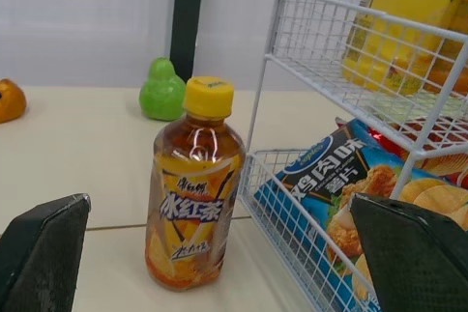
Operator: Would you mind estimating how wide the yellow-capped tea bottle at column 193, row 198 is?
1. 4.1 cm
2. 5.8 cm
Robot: 2
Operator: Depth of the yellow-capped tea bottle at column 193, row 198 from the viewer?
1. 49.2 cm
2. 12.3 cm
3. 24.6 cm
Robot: 3
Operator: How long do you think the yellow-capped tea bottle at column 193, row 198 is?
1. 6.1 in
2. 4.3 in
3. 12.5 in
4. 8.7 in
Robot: 1
